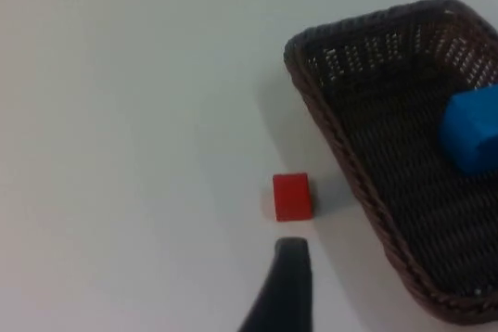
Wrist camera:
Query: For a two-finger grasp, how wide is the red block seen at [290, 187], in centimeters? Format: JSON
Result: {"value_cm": 2.8}
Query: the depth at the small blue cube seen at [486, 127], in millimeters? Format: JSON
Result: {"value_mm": 443}
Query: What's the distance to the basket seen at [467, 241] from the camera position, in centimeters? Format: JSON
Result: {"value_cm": 44.0}
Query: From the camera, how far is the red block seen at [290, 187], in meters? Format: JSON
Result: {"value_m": 0.457}
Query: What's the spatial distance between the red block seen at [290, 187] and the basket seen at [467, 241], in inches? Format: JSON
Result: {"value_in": 5.6}
